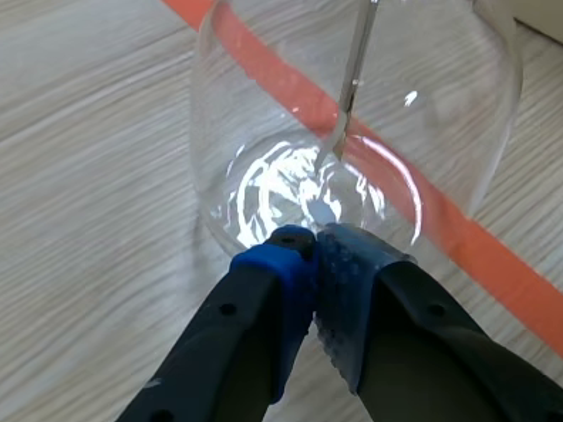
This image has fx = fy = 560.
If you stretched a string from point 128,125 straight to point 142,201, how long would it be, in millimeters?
approx 39 mm

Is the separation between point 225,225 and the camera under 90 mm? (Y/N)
N.

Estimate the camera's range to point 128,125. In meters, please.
I'd say 0.223 m.

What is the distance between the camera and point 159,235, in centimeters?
19.3 cm or so.

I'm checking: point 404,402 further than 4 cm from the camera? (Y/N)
Y.

